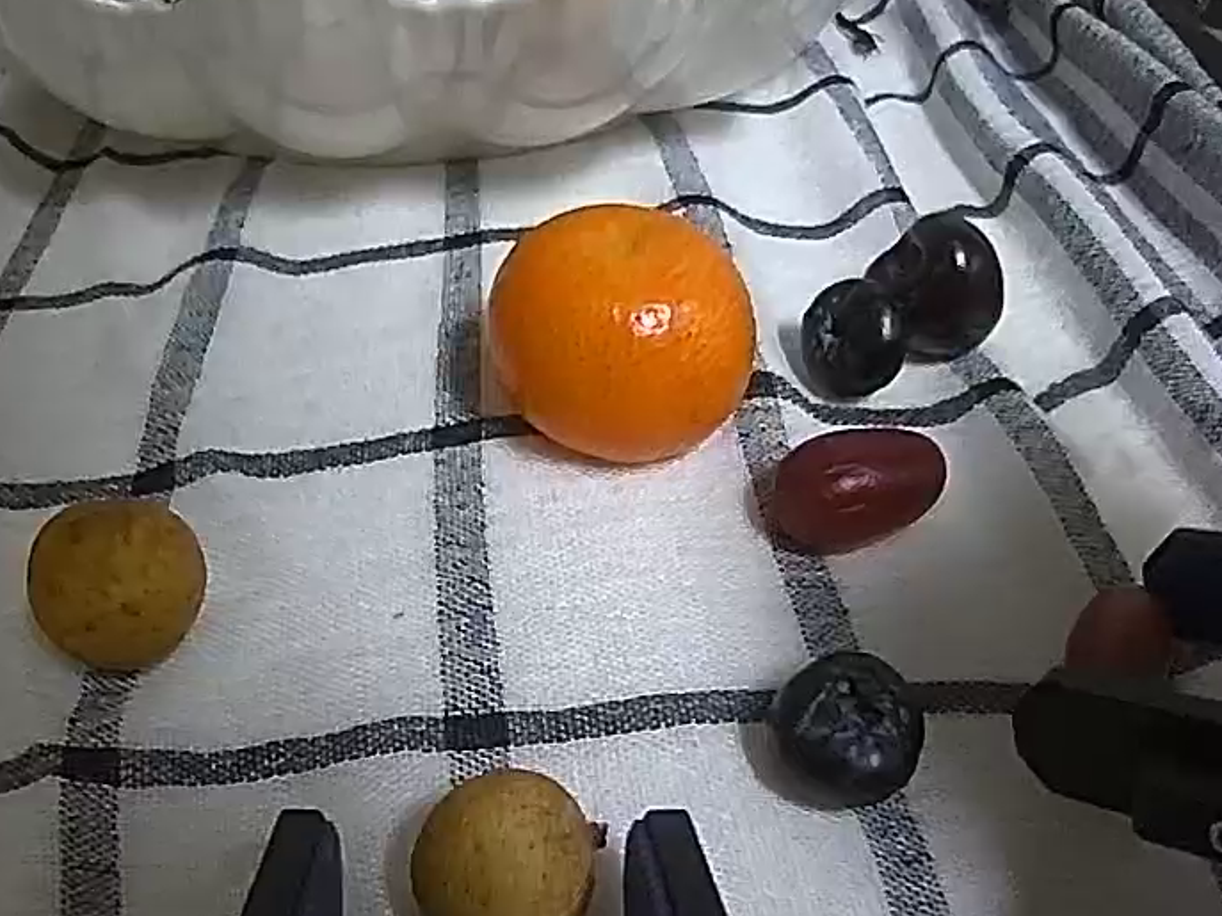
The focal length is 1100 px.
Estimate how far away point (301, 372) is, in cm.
20.0
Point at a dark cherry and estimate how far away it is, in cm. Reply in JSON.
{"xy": [852, 335], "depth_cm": 18.8}
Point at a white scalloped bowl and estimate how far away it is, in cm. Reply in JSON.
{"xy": [408, 22], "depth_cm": 18.1}
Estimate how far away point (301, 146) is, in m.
0.223
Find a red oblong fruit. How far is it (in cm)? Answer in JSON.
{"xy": [852, 488], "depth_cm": 16.6}
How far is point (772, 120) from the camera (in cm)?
26.9
